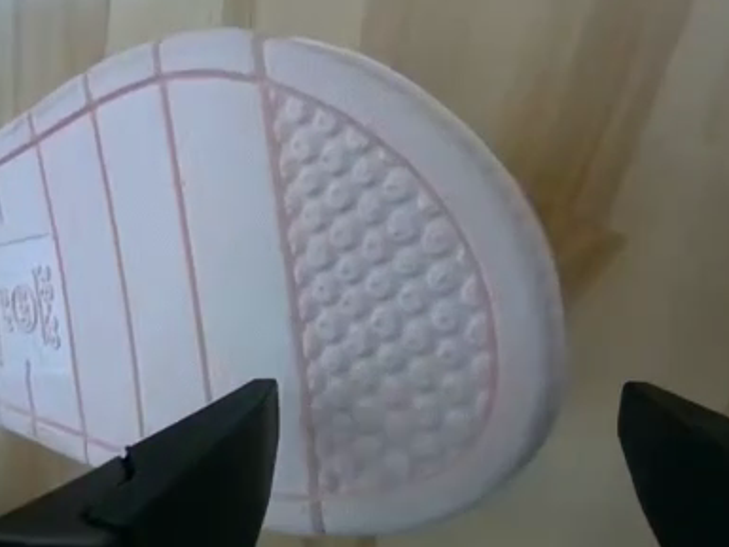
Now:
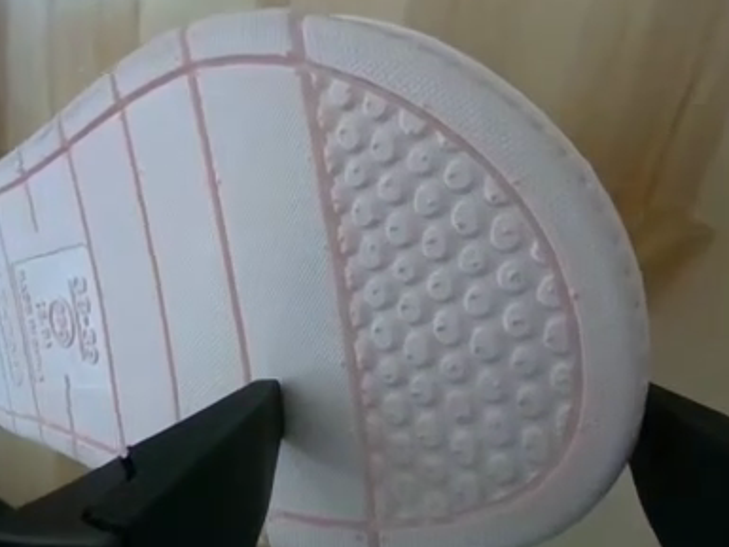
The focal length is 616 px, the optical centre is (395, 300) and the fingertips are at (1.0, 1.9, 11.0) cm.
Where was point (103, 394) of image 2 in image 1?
[64, 379]
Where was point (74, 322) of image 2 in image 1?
[37, 309]
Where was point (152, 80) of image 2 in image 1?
[124, 86]
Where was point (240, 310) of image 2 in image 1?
[199, 301]
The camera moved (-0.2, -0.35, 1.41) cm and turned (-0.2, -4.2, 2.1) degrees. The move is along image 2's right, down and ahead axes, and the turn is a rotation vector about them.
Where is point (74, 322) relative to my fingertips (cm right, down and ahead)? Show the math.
Match in image 1: (37, 309)
Lens distortion: small
With the camera's turn undone = (37, 309) rotated by (0.2, 4.2, -2.1) degrees = (96, 318)
Shift in x = 96 - 74 = 22 px
Pixels from centre = 96 - 395 = -299 px
Depth = (focal length × move right - pixels from centre × move ahead) / shift = (616 × (-0.2) - (-299) × 1.41) / 22 = (-123.2 - (-421.59)) / 22 = 298.39 / 22 = 13.6 cm
Right of the camera = (x - centre x) × depth / focal length = (74 - 395) × 13.6 / 616 = -7.1 cm
Down from the camera = (y - centre y) × depth / focal length = (322 - 300) × 13.6 / 616 = 0.5 cm
Offset = (right, down, depth) - fingertips = (-7.1, 0.5, 13.6) - (1.0, 1.9, 11.0) = (-8.1, -1.4, 2.6) cm
Between the fingers? no
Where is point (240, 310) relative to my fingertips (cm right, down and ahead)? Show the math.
Match in image 1: (199, 301)
Lens distortion: small
With the camera's turn undone = (199, 301) rotated by (0.2, 4.2, -2.1) degrees = (248, 305)
Shift in x = 248 - 240 = 8 px, too small to triangulate
Depth ≈ 11.2 cm
Right of the camera = (x - centre x) × depth / focal length = (240 - 395) × 11.2 / 616 = -2.8 cm
Down from the camera = (y - centre y) × depth / focal length = (310 - 300) × 11.2 / 616 = 0.2 cm
Offset = (right, down, depth) - fingertips = (-2.8, 0.2, 11.2) - (1.0, 1.9, 11.0) = (-3.8, -1.7, 0.2) cm
Between the fingers? maybe
